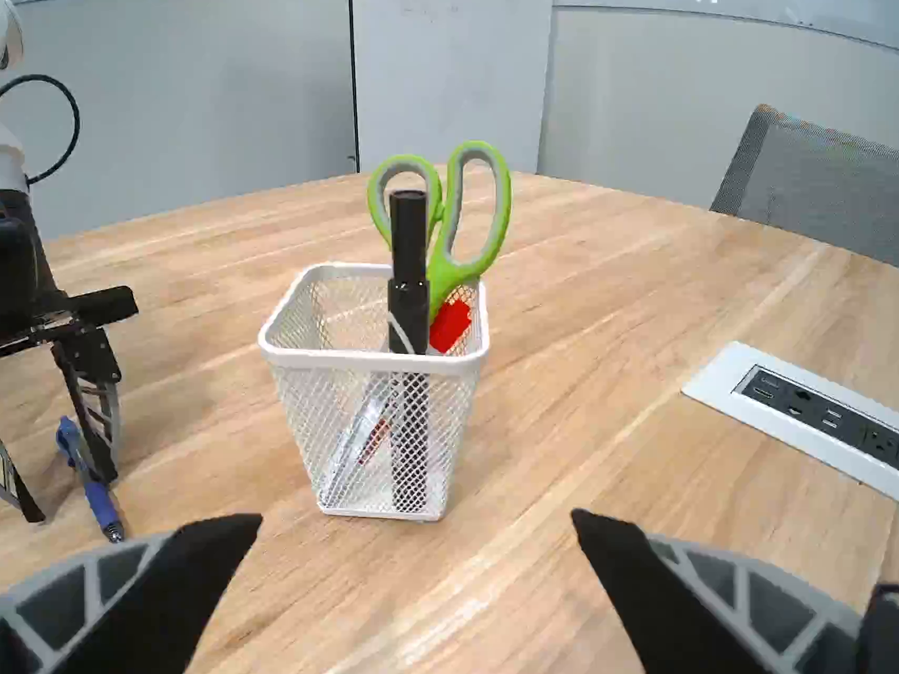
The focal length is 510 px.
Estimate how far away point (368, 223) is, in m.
0.71
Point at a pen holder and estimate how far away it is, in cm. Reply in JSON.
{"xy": [376, 418], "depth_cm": 22.2}
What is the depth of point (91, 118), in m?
1.58
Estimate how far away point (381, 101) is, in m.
2.04
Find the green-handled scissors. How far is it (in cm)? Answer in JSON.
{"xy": [446, 277], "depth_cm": 25.8}
